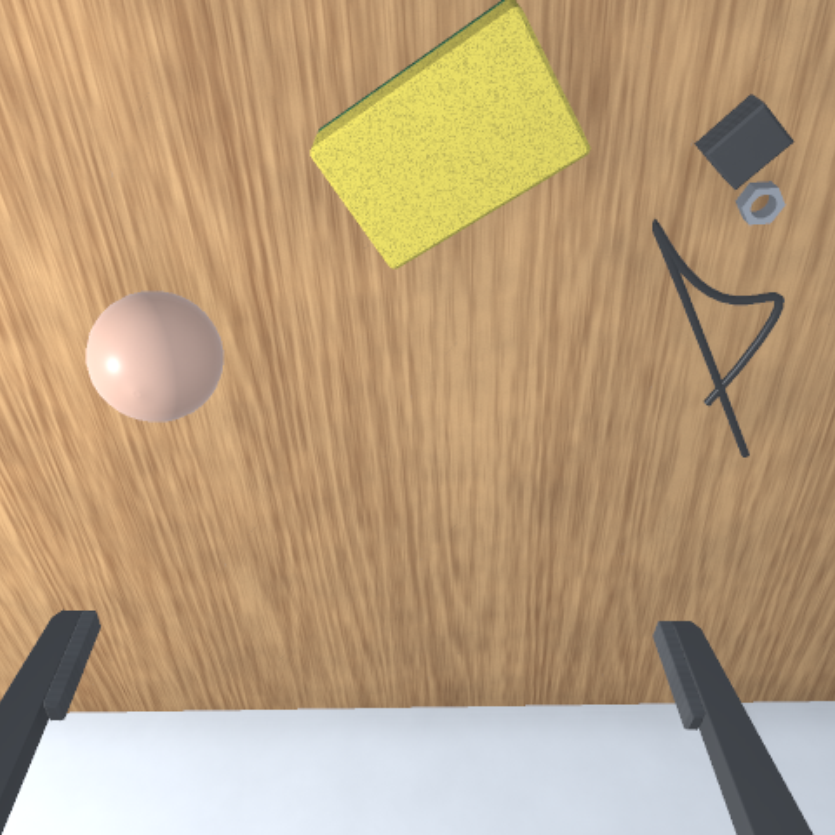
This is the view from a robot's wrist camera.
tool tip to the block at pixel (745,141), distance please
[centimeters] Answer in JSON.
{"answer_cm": 33.3}

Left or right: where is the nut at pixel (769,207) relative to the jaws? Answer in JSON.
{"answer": "right"}

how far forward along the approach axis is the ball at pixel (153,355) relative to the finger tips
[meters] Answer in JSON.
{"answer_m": 0.247}

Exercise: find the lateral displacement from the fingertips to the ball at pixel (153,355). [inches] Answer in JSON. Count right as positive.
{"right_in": -4.8}

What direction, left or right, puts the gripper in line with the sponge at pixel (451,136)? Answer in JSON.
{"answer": "right"}

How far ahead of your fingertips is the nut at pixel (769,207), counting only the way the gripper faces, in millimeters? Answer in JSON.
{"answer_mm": 300}

